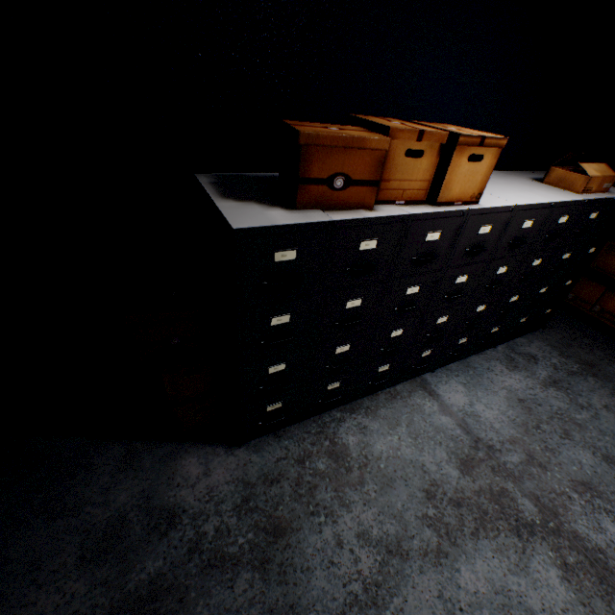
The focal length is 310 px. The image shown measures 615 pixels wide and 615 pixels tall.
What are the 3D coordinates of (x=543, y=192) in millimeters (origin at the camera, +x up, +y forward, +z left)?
(750, 2008, -1540)

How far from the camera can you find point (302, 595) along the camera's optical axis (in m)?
1.31

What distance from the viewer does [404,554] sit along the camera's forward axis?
1.47 meters

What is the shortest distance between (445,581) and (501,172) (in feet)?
8.88

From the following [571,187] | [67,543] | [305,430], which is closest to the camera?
[67,543]

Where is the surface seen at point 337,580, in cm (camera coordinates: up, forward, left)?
(-121, 136, -13)

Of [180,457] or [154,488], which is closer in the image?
[154,488]

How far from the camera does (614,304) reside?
3119 millimetres

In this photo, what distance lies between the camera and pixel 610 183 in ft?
7.18

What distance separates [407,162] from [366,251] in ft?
1.37

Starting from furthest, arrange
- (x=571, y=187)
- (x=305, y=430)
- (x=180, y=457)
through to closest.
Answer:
(x=571, y=187)
(x=305, y=430)
(x=180, y=457)

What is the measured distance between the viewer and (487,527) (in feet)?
5.26

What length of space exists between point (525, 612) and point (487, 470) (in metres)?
0.63

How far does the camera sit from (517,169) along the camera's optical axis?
102 inches

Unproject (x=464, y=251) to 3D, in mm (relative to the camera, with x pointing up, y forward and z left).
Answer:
(312, 1705, -871)

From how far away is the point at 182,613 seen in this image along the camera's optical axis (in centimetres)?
123

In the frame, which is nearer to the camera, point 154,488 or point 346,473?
point 154,488

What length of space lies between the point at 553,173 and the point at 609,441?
1903 mm

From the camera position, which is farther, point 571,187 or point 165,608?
point 571,187

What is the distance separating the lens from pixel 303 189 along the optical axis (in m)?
1.20

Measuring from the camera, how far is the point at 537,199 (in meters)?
1.84

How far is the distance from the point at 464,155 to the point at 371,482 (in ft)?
5.68

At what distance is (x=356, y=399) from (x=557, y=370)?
187 centimetres
